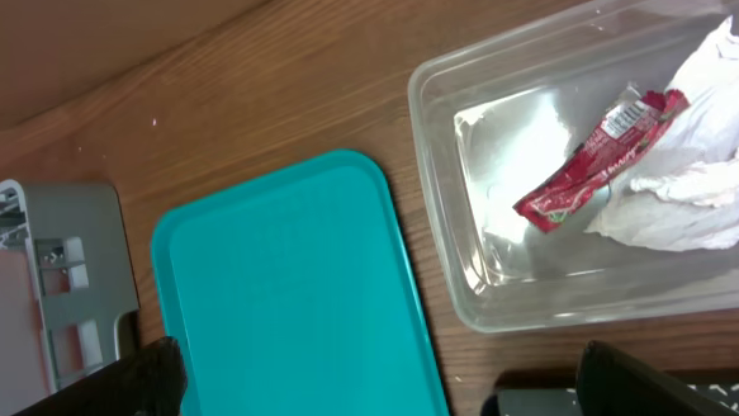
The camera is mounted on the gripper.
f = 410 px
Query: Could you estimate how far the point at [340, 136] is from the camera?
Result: Approx. 0.417 meters.
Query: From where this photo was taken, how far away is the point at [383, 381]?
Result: Approx. 0.393 meters.
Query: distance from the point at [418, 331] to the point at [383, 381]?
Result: Approx. 0.065 meters.
